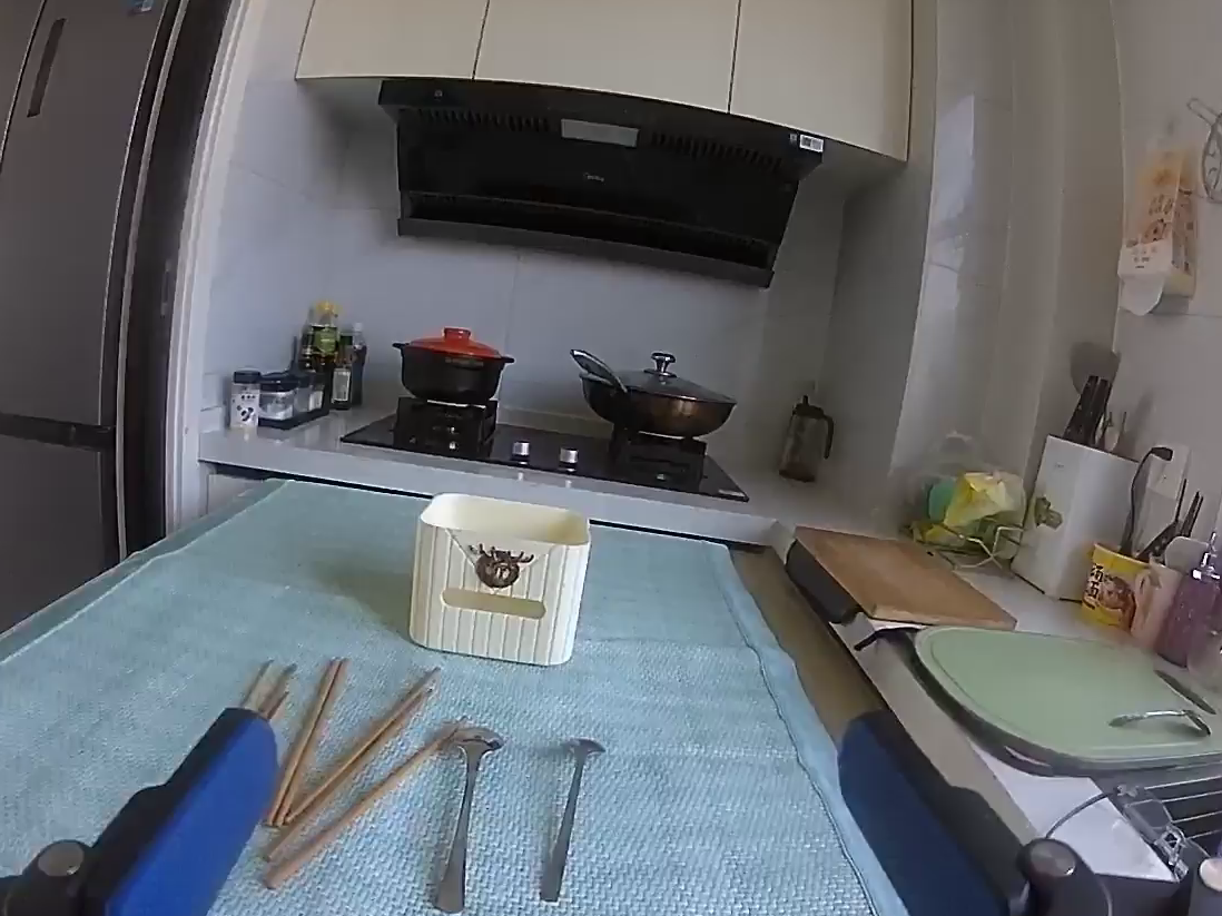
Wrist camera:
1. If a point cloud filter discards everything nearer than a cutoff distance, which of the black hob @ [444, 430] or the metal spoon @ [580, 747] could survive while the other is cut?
The black hob.
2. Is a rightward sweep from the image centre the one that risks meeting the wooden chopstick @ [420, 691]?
No.
